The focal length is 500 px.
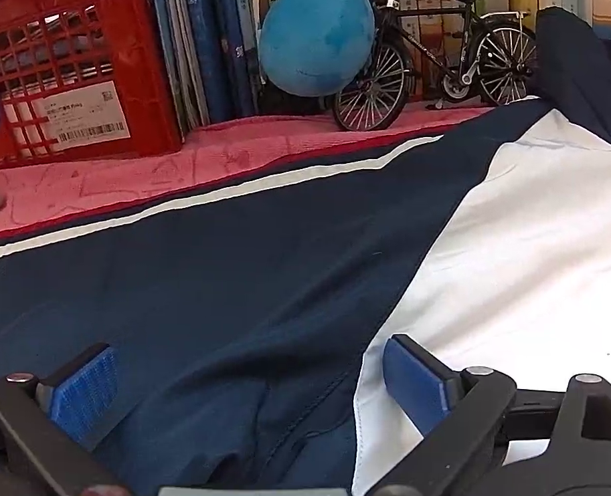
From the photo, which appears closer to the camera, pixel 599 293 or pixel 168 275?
pixel 599 293

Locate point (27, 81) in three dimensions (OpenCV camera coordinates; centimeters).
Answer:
(-18.6, -11.3, 28.8)

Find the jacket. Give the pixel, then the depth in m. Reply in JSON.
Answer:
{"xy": [322, 228], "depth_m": 0.211}

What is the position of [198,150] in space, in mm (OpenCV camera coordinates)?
(-62, -57, 284)

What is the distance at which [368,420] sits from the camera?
0.415ft

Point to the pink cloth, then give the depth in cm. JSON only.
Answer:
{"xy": [94, 180], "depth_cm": 28.2}

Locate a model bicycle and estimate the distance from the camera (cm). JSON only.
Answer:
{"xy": [434, 59], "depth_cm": 29.2}

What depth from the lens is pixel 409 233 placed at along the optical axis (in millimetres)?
172

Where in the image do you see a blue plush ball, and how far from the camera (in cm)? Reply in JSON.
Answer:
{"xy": [316, 29], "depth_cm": 25.0}

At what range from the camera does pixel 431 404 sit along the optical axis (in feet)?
0.364

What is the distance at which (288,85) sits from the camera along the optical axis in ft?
0.895

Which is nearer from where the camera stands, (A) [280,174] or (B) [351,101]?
(A) [280,174]

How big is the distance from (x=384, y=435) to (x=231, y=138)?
8.78 inches

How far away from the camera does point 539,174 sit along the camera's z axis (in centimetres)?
19.3

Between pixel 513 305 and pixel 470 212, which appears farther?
pixel 470 212

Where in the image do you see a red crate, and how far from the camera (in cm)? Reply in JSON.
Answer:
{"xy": [2, 93], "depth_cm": 29.3}

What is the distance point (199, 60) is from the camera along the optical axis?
29.5cm

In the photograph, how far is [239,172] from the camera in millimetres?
263

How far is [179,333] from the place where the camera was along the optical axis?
0.567 feet

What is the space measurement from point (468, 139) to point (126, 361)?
171 millimetres

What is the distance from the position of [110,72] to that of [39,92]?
0.057 m

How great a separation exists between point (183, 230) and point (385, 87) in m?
0.149
